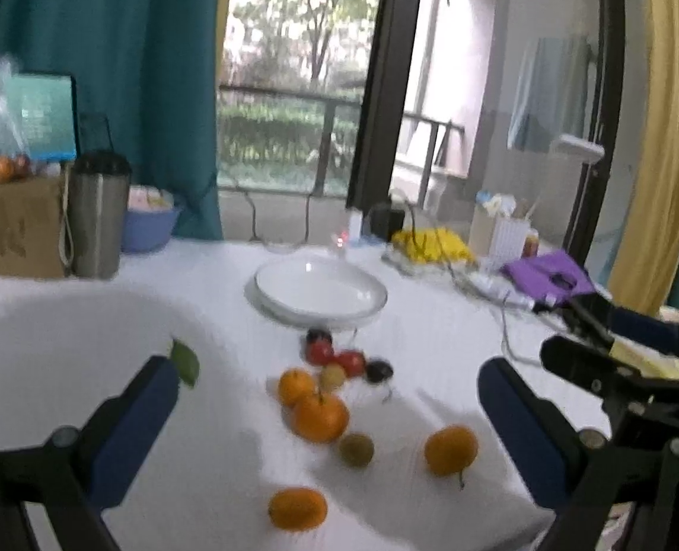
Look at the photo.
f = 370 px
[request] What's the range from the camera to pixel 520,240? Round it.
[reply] 68 cm
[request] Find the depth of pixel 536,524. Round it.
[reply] 20 cm
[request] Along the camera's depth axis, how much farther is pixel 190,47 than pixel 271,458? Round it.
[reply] 18 cm
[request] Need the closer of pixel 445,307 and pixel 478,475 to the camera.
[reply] pixel 478,475
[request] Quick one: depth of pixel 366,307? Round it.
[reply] 48 cm
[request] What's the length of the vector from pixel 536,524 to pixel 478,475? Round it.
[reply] 7 cm
